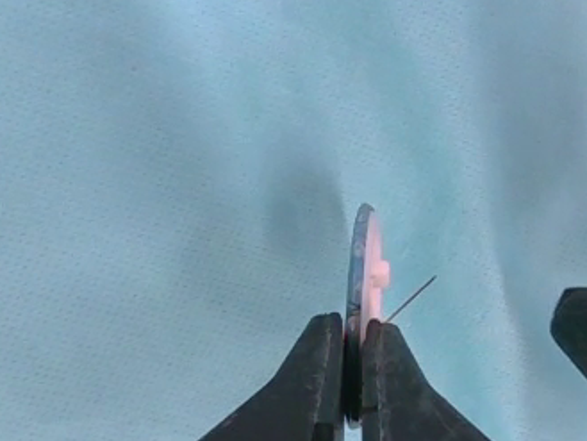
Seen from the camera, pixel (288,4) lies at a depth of 16.9 centimetres.
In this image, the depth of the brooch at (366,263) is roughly 15.1 centimetres.
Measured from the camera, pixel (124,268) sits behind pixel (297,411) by 6.9 centimetres.
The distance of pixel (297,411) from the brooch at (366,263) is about 5.8 centimetres.
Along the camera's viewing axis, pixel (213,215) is 17.0 centimetres out.
